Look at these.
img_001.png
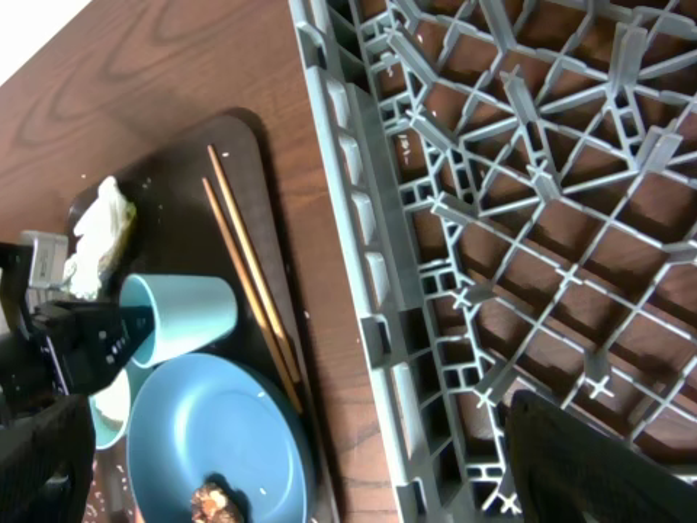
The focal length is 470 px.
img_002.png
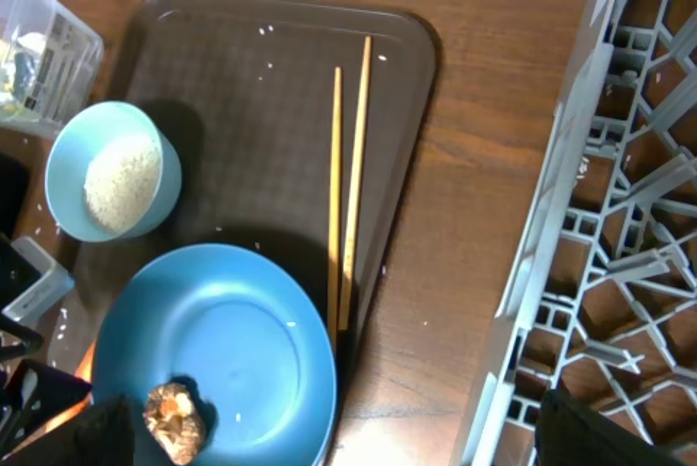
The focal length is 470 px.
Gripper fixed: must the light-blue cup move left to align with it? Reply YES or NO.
NO
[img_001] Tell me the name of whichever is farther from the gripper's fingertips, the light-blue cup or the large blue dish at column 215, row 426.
large blue dish
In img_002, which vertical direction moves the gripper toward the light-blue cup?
up
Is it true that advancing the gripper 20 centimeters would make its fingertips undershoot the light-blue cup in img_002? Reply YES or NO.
YES
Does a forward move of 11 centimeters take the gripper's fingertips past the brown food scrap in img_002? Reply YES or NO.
NO
